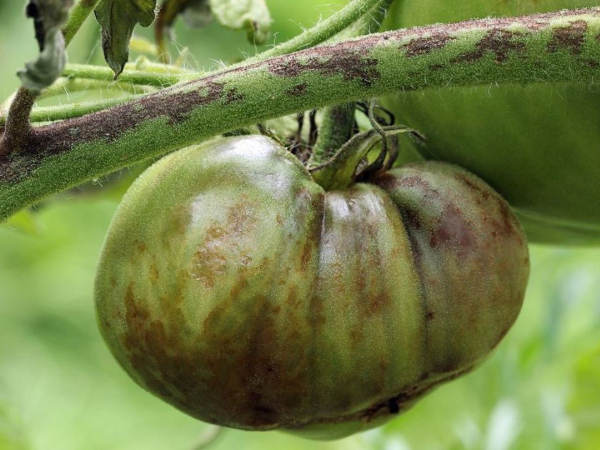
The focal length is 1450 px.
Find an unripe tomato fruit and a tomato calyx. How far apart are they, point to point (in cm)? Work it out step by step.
Unripe tomato fruit: pixel (305, 285), depth ≈ 24.9 cm
Tomato calyx: pixel (357, 160), depth ≈ 26.8 cm
Gap in the image plane ≈ 2.4 cm
Depth gap = 26.8 - 24.9 = 1.9 cm
Distance = sqrt(gap in the image plane^2 + depth gap^2) = sqrt(2.4^2 + 1.9^2) = 3.1 cm
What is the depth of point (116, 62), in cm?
23.8
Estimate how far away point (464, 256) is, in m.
0.26
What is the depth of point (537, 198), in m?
0.28
